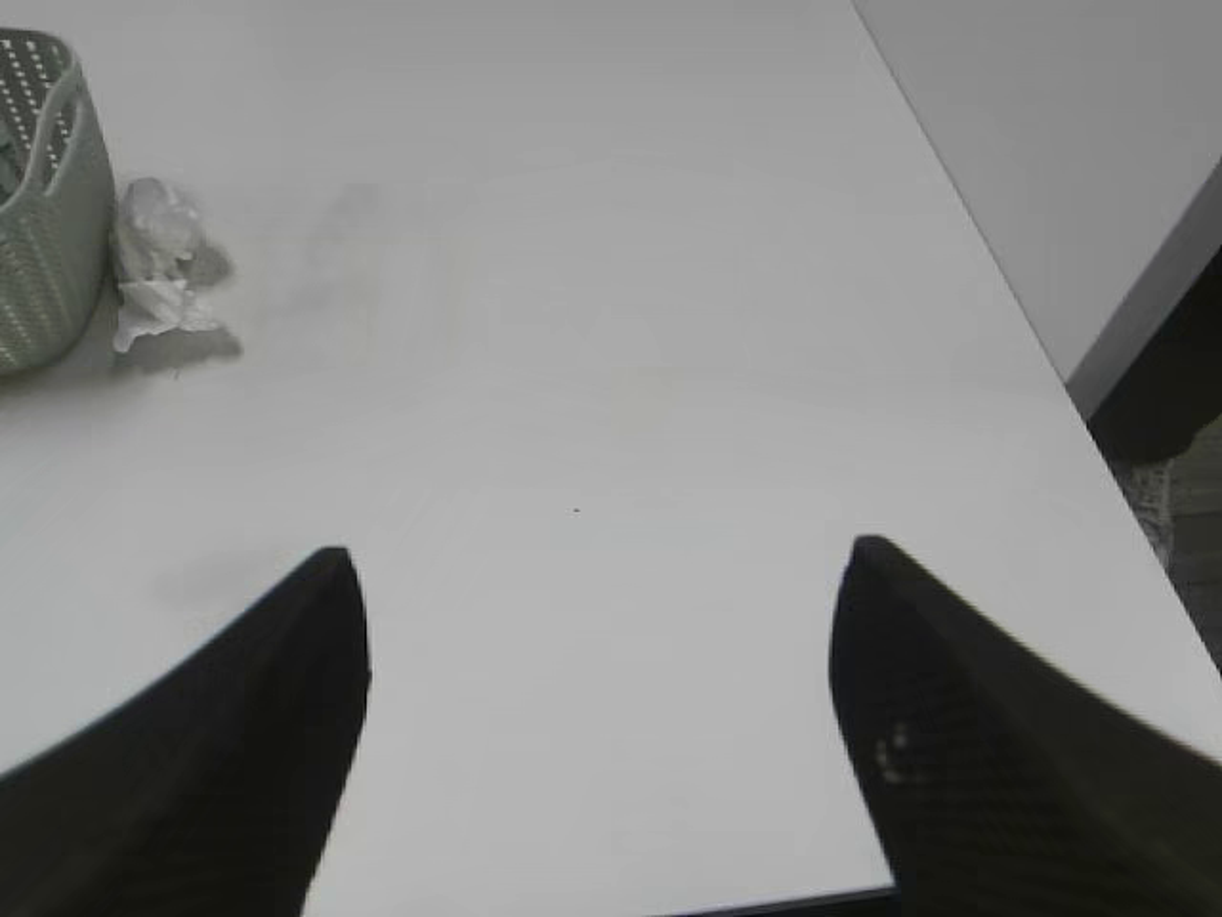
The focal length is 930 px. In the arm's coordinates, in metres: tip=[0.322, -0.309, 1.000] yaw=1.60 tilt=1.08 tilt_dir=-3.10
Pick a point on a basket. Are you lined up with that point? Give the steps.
Basket: pixel (35, 230)
Spot straight below the gripper: below the image
Offset right in the image ≈ -0.219 m
Offset up in the image ≈ 0.234 m
Image right, in the arm's axes = (cos(yaw), sin(yaw)) = (cos(1.60), sin(1.60)) = (-0.029, 1.000)
Image up, in the arm's axes = (-sin(yaw), cos(yaw)) = (-1.000, -0.029)
Move = offset right * image right + offset up * image up = -0.219 * (-0.029, 1.000) + 0.234 * (-1.000, -0.029) = (-0.228, -0.226) m
Goal = tip + move = (0.322, -0.309) + (-0.228, -0.226) = (0.094, -0.535) m
Distance to move = sqrt((-0.228)^2 + (-0.226)^2) = 0.321 m
Lined up (within 0.02 m)? 0.321 >= 0.02, so no
